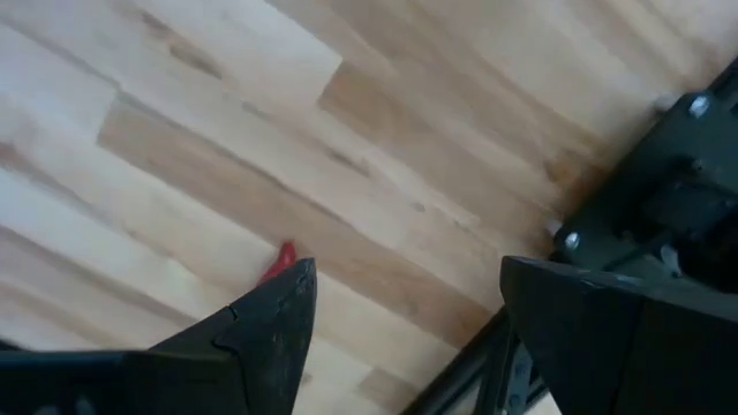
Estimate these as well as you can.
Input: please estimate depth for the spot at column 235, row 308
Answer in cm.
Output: 7.4
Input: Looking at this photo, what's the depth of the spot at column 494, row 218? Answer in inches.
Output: 10.6
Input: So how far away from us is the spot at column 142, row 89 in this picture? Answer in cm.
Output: 22.5
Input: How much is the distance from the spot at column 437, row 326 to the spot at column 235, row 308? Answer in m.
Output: 0.253
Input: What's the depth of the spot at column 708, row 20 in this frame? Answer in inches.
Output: 9.1
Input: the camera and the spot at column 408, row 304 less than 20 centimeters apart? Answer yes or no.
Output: no
